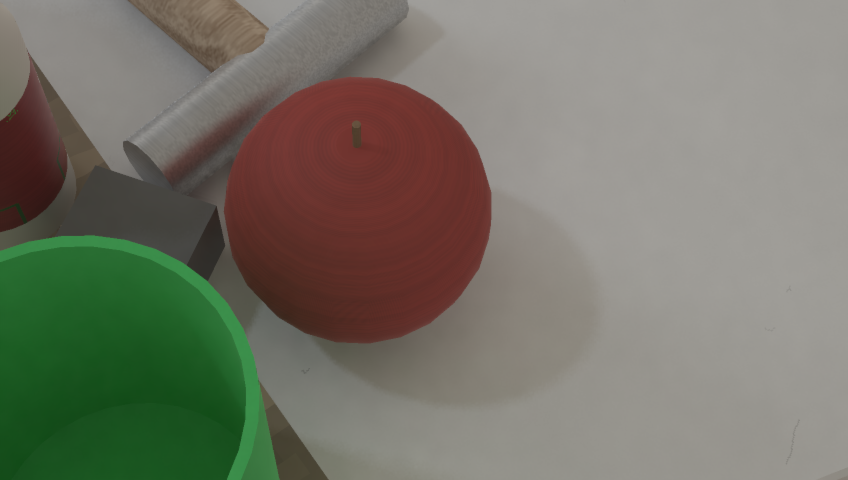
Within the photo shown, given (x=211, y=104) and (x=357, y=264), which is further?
(x=211, y=104)

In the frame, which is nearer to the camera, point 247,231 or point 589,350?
point 247,231

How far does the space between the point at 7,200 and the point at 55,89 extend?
0.071 metres

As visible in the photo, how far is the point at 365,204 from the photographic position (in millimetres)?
371

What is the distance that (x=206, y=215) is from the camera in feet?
1.377

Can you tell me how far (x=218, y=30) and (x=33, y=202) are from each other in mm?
87

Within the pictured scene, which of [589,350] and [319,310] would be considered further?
[589,350]

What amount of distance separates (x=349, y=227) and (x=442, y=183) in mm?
30

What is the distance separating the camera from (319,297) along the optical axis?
1.247 feet

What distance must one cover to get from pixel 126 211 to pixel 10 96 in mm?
55

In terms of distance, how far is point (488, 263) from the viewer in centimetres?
44.5

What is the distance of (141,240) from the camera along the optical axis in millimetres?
415

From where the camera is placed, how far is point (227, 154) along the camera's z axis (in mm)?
446

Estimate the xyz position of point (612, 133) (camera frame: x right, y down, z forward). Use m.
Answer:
(0.067, -0.038, 0.472)

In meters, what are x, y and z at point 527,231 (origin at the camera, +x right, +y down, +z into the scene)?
(0.035, -0.003, 0.452)

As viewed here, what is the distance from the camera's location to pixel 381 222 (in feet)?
1.220

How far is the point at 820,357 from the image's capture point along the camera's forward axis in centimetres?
43.3

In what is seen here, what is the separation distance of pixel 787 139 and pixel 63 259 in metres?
0.264

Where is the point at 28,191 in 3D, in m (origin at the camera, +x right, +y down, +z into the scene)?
(-0.124, -0.015, 0.419)

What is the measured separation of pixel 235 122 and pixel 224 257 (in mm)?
45

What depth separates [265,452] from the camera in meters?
0.322

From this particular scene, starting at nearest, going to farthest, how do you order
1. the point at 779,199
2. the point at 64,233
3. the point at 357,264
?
the point at 357,264, the point at 64,233, the point at 779,199

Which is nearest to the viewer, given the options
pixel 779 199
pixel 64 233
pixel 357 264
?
pixel 357 264
